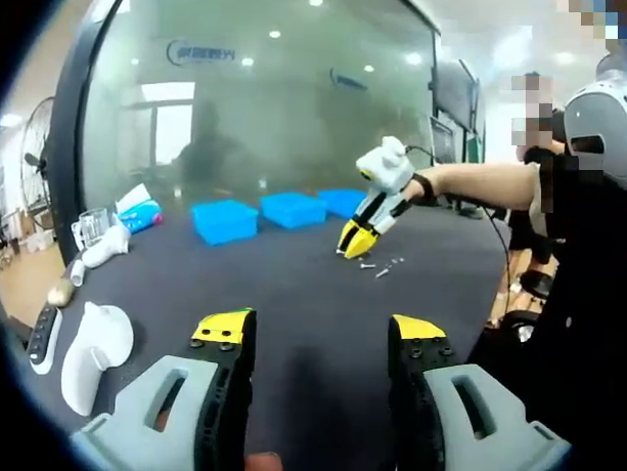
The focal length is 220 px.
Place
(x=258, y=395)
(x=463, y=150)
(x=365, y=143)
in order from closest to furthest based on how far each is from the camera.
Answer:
(x=258, y=395), (x=365, y=143), (x=463, y=150)

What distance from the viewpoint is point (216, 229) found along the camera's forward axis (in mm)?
385

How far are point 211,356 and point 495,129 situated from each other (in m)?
2.864

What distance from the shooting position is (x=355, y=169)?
3.105 ft

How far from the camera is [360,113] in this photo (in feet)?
2.825

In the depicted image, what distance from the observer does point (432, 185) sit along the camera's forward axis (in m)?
0.314

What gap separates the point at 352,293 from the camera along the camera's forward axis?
26.5cm

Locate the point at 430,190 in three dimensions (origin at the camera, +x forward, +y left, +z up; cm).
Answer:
(31.8, -19.4, 7.3)

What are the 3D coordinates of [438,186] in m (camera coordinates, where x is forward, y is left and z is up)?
(0.313, -0.208, 0.080)

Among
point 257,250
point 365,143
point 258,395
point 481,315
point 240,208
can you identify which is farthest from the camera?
point 365,143

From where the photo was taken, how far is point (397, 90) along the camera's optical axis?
94.2 centimetres

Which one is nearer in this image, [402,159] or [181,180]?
[402,159]

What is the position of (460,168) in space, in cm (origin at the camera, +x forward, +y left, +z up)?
(29.2, -24.9, 11.1)

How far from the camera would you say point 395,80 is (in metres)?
0.911

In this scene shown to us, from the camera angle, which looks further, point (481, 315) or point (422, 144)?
point (422, 144)

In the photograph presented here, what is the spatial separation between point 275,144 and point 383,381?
0.735 metres

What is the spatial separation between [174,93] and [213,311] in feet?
2.088

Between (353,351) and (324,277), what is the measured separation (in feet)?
0.449

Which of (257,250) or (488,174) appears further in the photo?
(257,250)

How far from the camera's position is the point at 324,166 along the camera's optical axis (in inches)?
33.41

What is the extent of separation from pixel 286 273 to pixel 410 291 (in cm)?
17.5

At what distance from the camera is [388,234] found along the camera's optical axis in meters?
0.475

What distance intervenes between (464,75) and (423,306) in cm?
122.9
